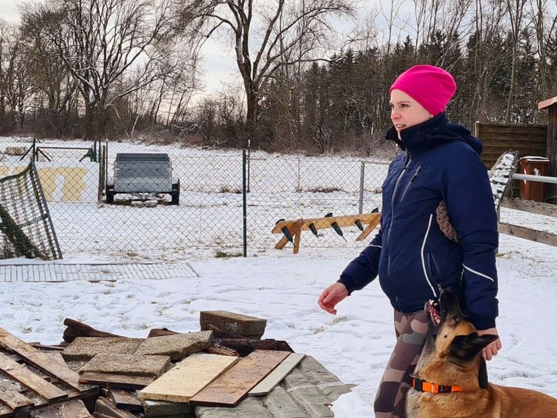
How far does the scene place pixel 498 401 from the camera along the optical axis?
2991 millimetres

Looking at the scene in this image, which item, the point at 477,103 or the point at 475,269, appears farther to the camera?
the point at 477,103

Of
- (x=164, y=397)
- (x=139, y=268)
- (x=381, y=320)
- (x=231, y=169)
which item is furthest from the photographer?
(x=231, y=169)

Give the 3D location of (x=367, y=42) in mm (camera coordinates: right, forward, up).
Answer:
(4630, 39936, 8680)

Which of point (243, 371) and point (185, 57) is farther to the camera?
point (185, 57)

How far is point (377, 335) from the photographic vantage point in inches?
283

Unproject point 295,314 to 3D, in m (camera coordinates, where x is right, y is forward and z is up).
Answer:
(0.18, 7.95, -1.08)

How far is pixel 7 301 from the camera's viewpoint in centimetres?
807

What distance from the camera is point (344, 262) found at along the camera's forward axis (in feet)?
37.0

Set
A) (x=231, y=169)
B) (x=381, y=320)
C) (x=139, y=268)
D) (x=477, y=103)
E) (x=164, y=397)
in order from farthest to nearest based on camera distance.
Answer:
(x=477, y=103)
(x=231, y=169)
(x=139, y=268)
(x=381, y=320)
(x=164, y=397)

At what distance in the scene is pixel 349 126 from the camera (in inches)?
1540

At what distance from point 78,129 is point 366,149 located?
19771 millimetres

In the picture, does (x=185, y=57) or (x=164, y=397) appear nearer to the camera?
(x=164, y=397)

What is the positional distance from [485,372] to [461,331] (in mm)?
223

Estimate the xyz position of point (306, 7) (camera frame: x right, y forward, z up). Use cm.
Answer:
(151, 4067, 1067)

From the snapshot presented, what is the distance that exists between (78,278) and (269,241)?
4.45 meters

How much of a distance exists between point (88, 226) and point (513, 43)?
27384 millimetres

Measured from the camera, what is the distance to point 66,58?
43.4m

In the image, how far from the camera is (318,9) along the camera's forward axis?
40.6 meters

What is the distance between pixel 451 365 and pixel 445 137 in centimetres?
89

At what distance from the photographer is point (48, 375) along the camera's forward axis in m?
5.34

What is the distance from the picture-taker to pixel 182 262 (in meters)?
10.9

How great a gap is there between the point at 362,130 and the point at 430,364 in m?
35.7
